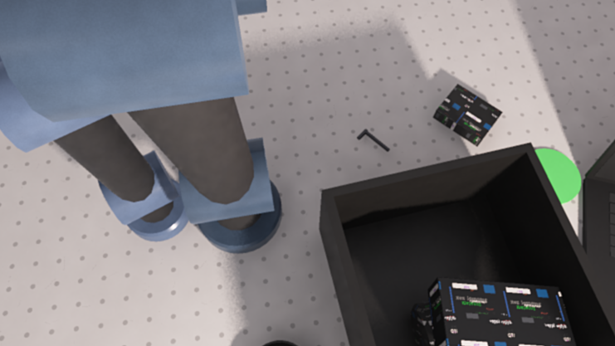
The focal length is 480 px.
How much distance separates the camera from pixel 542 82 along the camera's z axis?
0.897 meters

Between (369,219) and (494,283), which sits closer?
(494,283)

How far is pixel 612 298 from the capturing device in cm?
72.4

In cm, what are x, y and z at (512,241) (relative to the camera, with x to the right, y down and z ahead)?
(32.2, 10.8, 74.5)

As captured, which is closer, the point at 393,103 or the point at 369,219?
the point at 369,219

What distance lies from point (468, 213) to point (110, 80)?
26.16 inches

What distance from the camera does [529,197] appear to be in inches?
26.30

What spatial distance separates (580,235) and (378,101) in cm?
40.8

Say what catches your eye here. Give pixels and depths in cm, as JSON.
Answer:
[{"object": "box", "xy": [500, 322], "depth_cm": 58.7}]

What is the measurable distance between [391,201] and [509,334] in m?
0.232

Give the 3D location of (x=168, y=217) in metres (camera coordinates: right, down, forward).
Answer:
(-0.216, 0.069, 0.753)

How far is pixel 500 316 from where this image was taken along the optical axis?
0.592 meters

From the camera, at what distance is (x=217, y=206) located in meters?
0.623

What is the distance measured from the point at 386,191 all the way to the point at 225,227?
10.20 inches

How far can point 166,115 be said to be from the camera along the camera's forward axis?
1.049ft

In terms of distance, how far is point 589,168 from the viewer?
32.48 inches

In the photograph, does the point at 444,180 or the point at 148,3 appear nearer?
the point at 148,3

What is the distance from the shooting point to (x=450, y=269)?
2.466 ft
